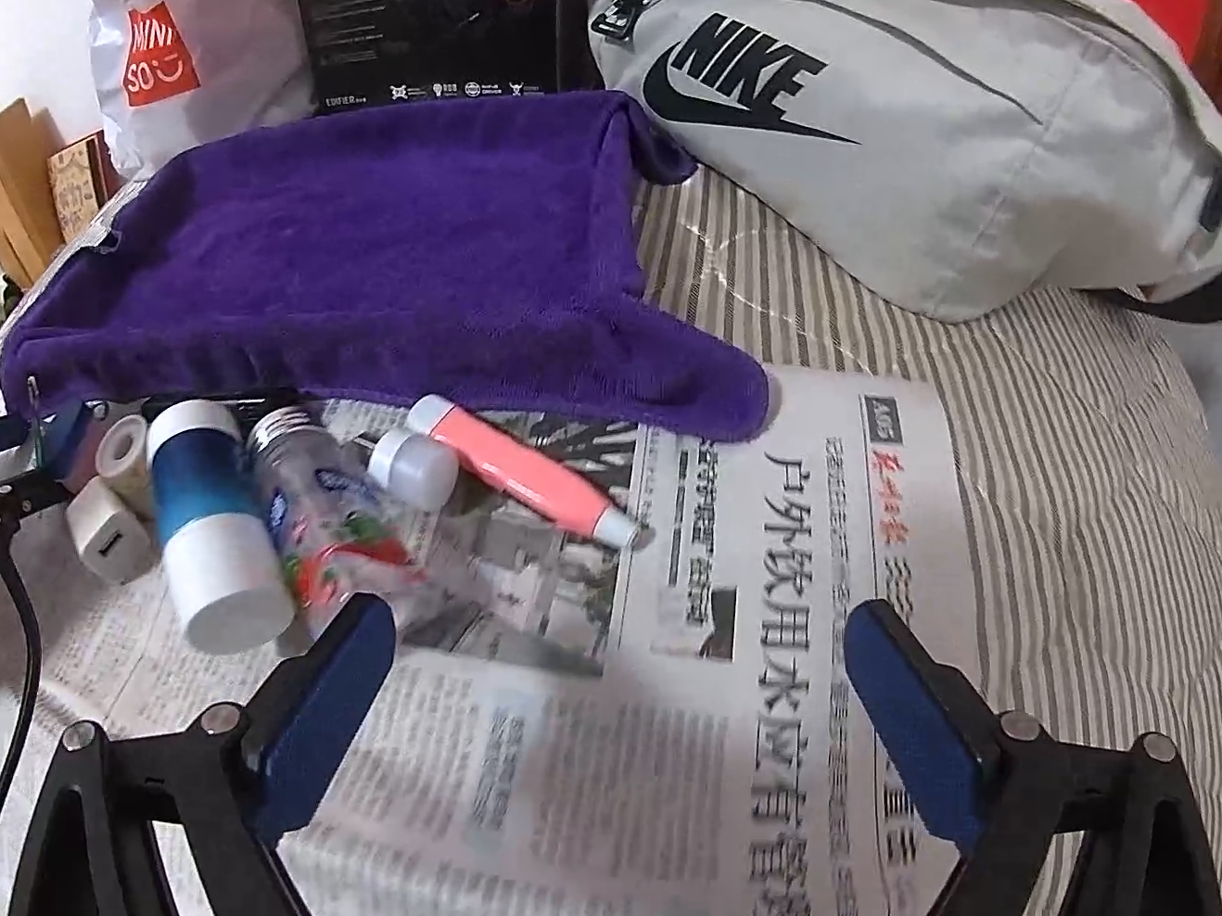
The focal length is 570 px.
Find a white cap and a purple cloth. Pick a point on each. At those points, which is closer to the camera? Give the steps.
White cap: at (413, 466), depth: about 16.6 cm
Purple cloth: at (398, 253), depth: about 25.2 cm
Comparison: 16.6 < 25.2
Answer: white cap
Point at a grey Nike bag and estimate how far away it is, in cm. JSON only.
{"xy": [969, 123], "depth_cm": 16.6}
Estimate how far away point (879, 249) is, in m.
0.23
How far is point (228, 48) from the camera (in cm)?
27.4
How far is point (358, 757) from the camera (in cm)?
13.0
